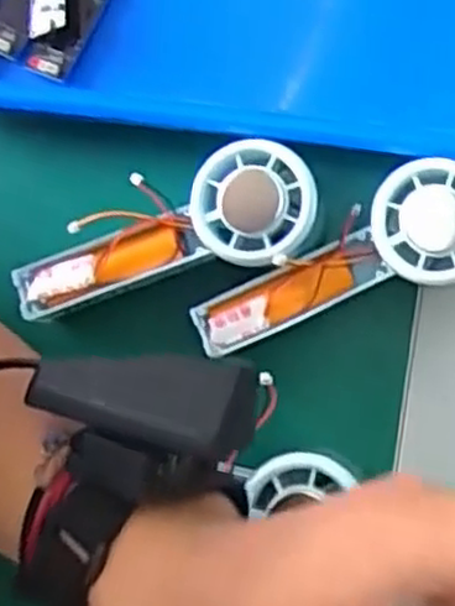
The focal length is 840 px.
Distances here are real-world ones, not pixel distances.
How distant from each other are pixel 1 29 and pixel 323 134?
17.9 cm

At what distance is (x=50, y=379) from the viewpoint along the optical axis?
288 mm

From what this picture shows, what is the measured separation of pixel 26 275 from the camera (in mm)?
426

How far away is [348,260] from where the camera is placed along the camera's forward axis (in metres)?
0.40

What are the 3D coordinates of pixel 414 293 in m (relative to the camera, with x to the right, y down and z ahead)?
(0.095, -0.005, 0.420)

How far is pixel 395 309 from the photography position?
16.79 inches

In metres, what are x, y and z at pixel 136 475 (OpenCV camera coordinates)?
(-0.026, 0.050, 0.272)

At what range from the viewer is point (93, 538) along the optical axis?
0.28 metres

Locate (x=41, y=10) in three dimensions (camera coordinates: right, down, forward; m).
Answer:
(-0.097, -0.153, 0.431)

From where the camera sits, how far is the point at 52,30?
431mm

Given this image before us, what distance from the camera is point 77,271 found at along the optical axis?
419 mm

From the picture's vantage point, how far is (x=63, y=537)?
0.928ft

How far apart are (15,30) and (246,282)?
181 millimetres

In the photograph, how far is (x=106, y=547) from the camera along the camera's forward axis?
0.28 m
